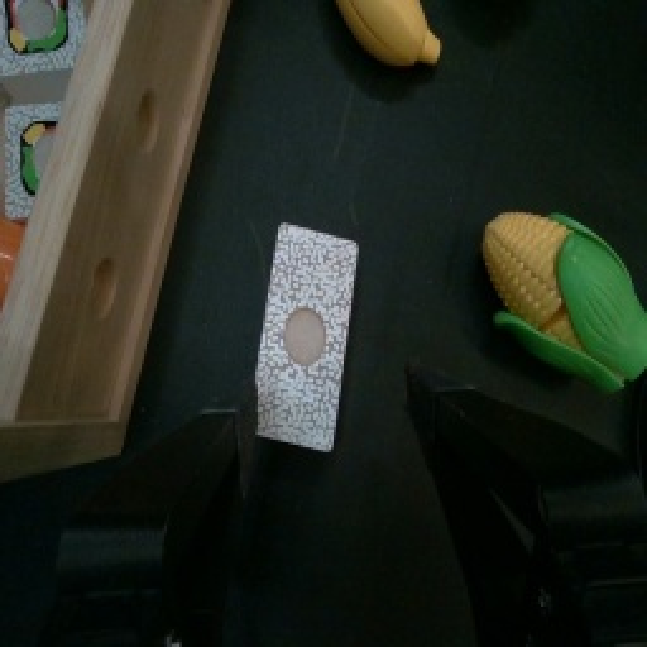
From the camera's view, which of left or right makes the statement 'the toy corn at x=569, y=291 lies to the ___ of the white speckled card at x=304, y=337' true? right
If the toy corn at x=569, y=291 tows the white speckled card at x=304, y=337 behind it, which way is the pair heading in the image, left or right? right
